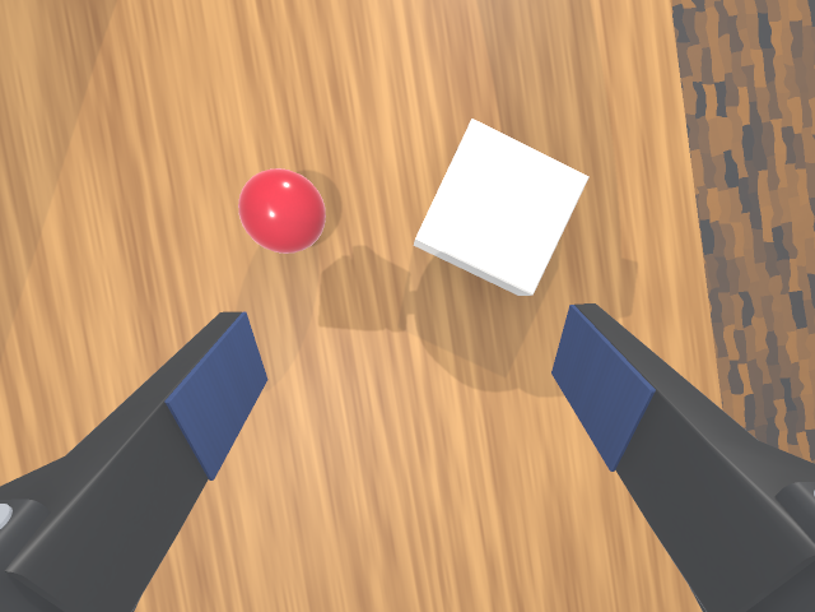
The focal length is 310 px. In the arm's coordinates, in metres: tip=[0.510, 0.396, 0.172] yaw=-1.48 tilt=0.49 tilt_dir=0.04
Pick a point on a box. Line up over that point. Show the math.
Box: pixel (501, 209)
Where the gripper would land: (403, 320)
Gap right in the picture ≈ 0.049 m
Gap up in the picture ≈ 0.056 m
Picture right, in the arm's axes = (cos(yaw), sin(yaw)) = (cos(-1.48), sin(-1.48)) = (0.091, -0.996)
Picture up, in the arm's axes = (-sin(yaw), cos(yaw)) = (0.996, 0.091)
Move = gap right × picture right + gap up × picture up = 0.049 × (0.091, -0.996) + 0.056 × (0.996, 0.091) = (0.060, -0.044) m
Goal = tip + move = (0.510, 0.396) + (0.060, -0.044) = (0.570, 0.352) m
Length of the move = √(0.060² + (-0.044)²) = 0.074 m
Lined up before moving (within 0.02 m)? 0.074 ≥ 0.02, so no
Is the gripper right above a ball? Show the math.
Ball: pixel (282, 211)
Where the gripper would land: (403, 320)
Gap right in the picture ≈ -0.053 m
Gap up in the picture ≈ 0.052 m
Picture right, in the arm's axes = (cos(yaw), sin(yaw)) = (cos(-1.48), sin(-1.48)) = (0.091, -0.996)
Picture up, in the arm's axes = (-sin(yaw), cos(yaw)) = (0.996, 0.091)
Move = gap right × picture right + gap up × picture up = -0.053 × (0.091, -0.996) + 0.052 × (0.996, 0.091) = (0.047, 0.058) m
Goal = tip + move = (0.510, 0.396) + (0.047, 0.058) = (0.557, 0.454) m
Length of the move = √(0.047² + 0.058²) = 0.075 m
Lined up (within 0.02 m)? 0.075 ≥ 0.02, so no
